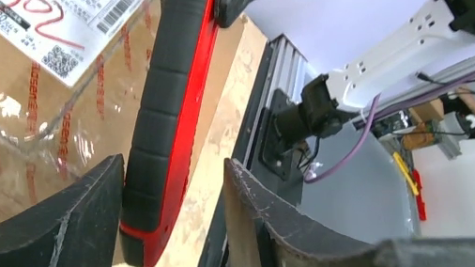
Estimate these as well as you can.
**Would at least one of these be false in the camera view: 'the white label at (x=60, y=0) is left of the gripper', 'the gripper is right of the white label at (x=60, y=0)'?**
no

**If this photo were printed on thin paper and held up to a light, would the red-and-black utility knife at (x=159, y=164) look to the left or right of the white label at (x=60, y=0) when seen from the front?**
right

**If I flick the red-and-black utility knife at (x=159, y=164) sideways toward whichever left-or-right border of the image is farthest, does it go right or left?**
right

